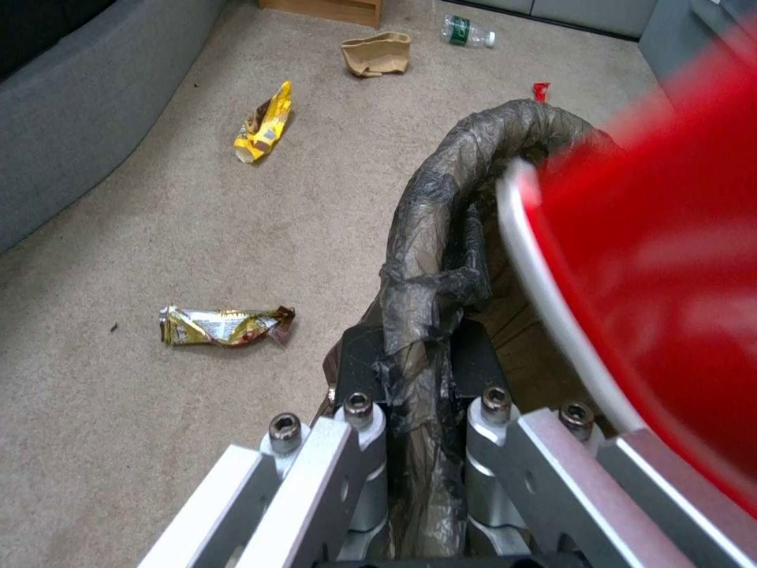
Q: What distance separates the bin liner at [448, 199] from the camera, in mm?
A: 135 millimetres
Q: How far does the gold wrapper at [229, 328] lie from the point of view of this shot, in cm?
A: 55.2 centimetres
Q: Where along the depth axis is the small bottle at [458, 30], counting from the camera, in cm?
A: 117.8 centimetres
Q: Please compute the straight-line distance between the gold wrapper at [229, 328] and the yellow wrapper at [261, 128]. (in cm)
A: 39.7 centimetres
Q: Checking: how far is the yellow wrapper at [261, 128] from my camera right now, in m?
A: 0.814 metres
